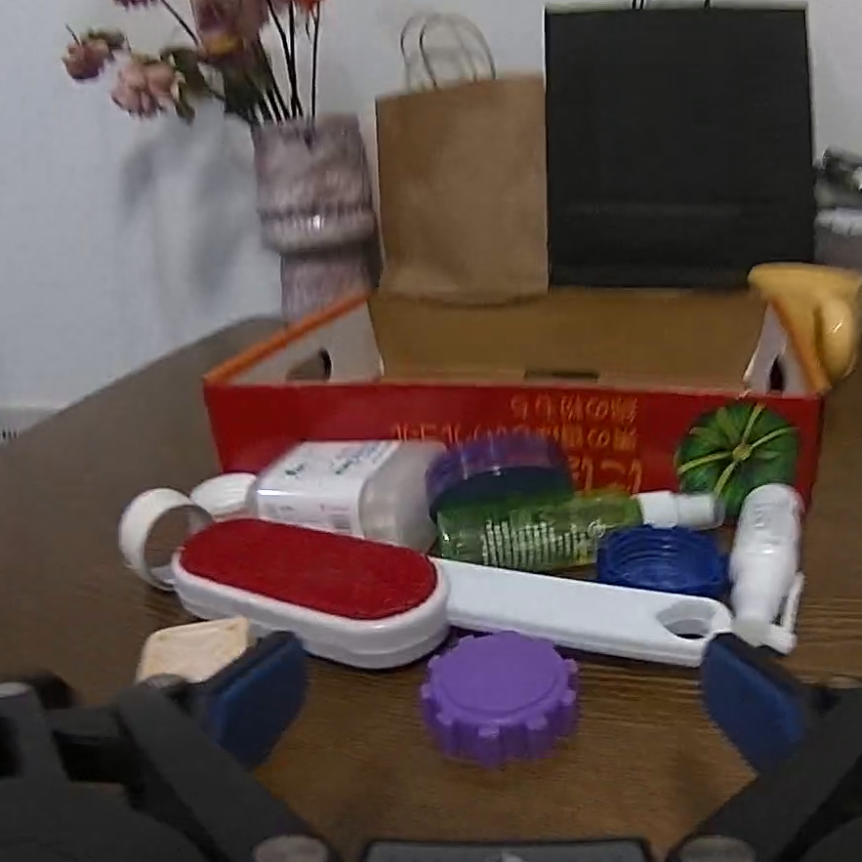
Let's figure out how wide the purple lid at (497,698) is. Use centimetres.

5.2

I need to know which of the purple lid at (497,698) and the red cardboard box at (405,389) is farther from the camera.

red cardboard box

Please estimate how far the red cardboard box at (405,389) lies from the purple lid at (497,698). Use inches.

7.0

